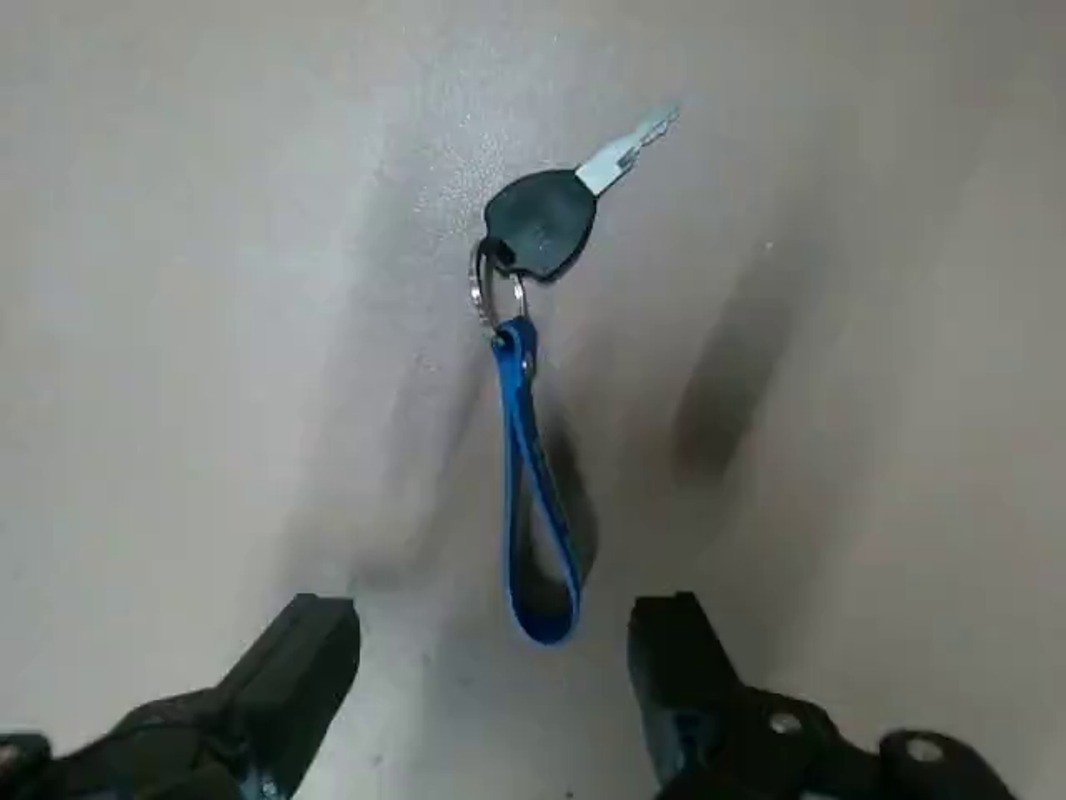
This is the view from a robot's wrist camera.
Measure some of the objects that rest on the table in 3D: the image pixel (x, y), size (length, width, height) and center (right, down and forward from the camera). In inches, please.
1. key with blue strap: [547, 610], [4.7, 0.9, 0.7], [-0.1, 0.7, 7.3] in

